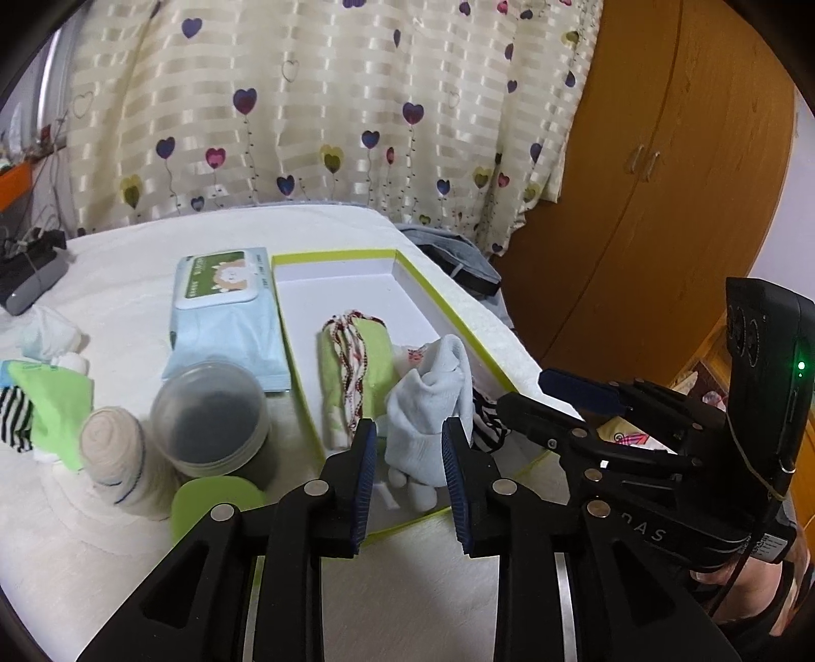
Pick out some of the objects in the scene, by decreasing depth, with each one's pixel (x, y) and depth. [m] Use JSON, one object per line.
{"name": "gray backpack", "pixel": [458, 256], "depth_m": 0.784}
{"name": "white shallow box", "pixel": [311, 288], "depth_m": 0.320}
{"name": "green cloth", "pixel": [381, 375], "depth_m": 0.211}
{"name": "blue wet wipes pack", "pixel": [224, 307], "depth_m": 0.182}
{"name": "green plastic lid", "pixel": [195, 498], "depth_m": 0.103}

